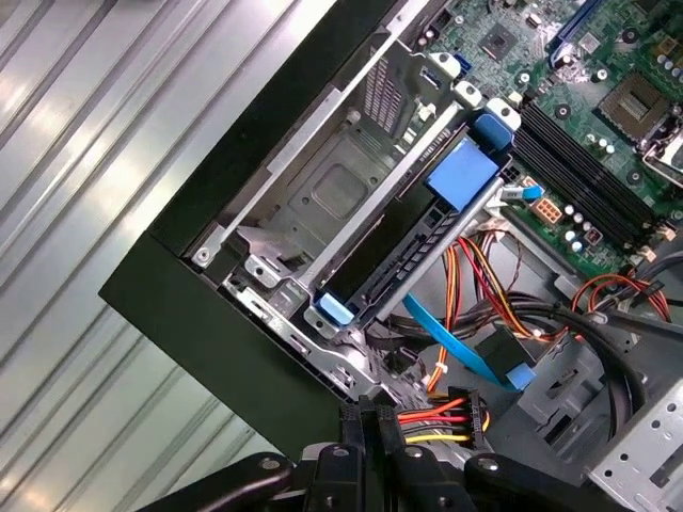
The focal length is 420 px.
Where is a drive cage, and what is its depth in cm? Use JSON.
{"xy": [320, 203], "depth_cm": 34.0}
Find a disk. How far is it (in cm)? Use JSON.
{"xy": [411, 256], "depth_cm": 19.7}
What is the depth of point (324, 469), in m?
0.098
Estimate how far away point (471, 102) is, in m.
0.182
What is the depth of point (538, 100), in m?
0.318
